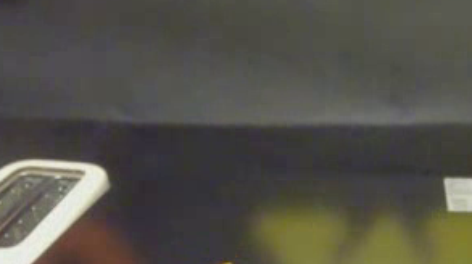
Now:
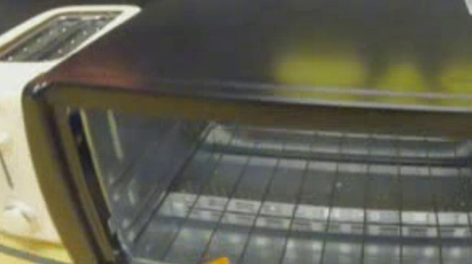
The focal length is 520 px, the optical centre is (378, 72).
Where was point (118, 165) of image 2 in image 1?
out of view
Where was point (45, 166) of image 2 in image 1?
out of view
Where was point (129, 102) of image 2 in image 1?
out of view
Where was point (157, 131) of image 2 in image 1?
out of view
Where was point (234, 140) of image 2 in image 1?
out of view
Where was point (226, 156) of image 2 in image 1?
out of view
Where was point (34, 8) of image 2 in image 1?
out of view
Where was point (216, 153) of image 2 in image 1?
out of view
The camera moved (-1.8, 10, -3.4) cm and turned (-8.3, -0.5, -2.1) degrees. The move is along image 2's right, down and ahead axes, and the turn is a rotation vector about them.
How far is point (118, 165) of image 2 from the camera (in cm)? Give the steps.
Match in image 1: out of view, so can't triangulate
Estimated depth ≈ 27.1 cm
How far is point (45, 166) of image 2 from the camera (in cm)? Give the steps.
Match in image 1: out of view, so can't triangulate
Estimated depth ≈ 22.5 cm
